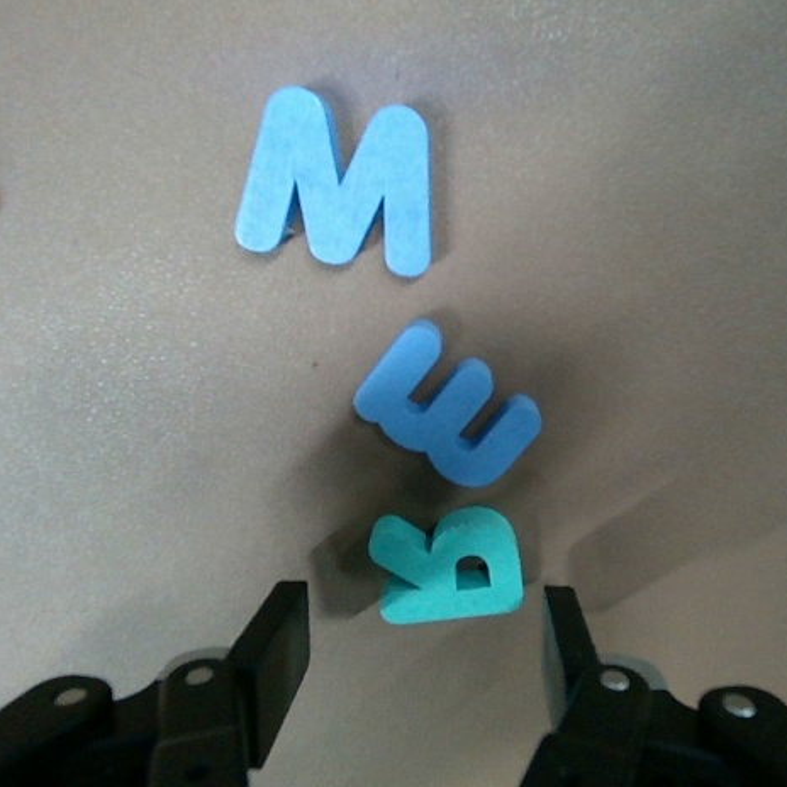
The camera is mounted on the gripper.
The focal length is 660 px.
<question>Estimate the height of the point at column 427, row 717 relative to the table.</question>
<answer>It's 0mm up.</answer>
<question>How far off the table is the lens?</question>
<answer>The camera is at 137mm.</answer>
